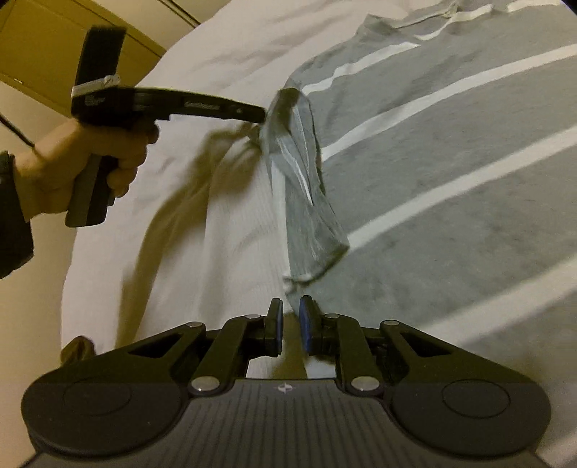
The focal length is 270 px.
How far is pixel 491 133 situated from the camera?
119 millimetres

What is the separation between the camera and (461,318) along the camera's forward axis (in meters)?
0.096

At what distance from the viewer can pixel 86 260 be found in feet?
1.396

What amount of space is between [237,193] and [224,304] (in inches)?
3.69

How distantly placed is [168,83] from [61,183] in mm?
392

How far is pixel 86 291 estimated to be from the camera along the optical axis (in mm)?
385

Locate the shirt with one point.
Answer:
[451,162]

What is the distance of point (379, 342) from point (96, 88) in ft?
0.771

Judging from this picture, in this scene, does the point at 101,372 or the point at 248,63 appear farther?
the point at 248,63

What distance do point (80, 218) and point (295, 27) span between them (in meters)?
0.344

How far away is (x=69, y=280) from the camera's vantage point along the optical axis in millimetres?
478

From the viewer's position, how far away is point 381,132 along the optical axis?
0.169m

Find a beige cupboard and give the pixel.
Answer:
[54, 54]

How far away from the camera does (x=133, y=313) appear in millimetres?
267

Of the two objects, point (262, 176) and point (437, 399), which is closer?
point (437, 399)

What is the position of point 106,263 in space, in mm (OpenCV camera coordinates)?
(-278, 30, 350)

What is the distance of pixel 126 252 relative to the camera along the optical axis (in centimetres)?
31.1

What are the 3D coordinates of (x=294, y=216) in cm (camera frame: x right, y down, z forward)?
(0.6, -1.8, 17.9)

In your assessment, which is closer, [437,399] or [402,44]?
[437,399]
